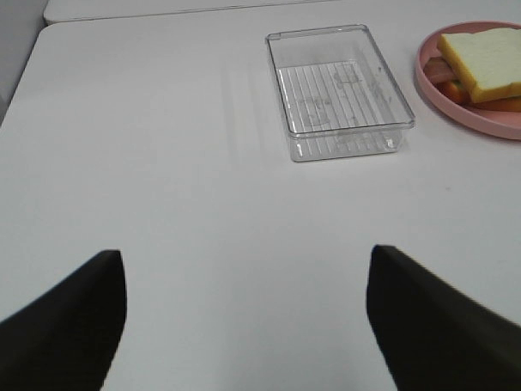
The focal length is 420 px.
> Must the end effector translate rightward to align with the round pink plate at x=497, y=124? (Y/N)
Y.
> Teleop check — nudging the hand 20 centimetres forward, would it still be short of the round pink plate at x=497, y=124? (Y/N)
Y.
